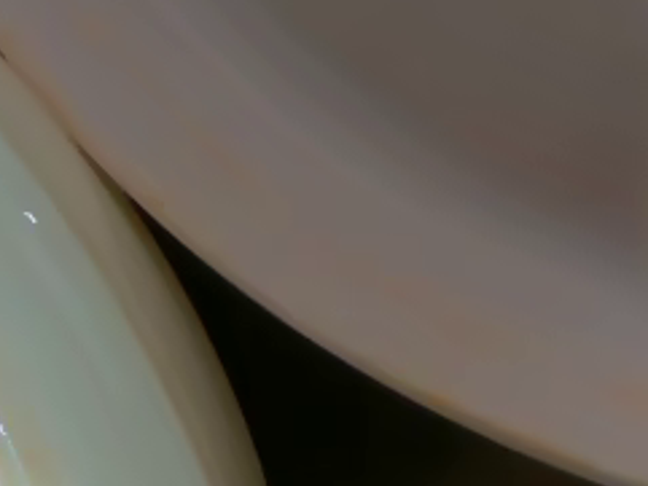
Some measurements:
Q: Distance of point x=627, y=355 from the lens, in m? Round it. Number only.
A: 0.08
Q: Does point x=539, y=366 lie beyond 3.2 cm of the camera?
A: Yes
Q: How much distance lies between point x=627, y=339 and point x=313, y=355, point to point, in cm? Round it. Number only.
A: 4
